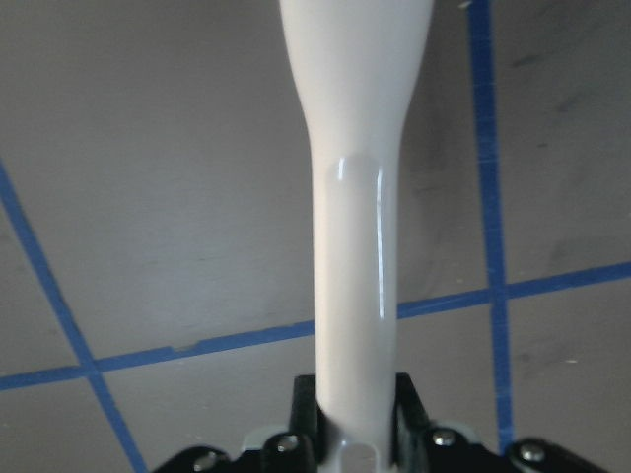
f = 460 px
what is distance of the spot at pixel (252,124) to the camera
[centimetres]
22.0
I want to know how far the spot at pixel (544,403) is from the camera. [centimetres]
28.4
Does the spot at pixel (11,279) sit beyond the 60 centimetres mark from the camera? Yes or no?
no
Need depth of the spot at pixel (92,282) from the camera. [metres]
0.257
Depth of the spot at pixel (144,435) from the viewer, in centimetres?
30.2
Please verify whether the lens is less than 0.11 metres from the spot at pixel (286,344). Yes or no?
no
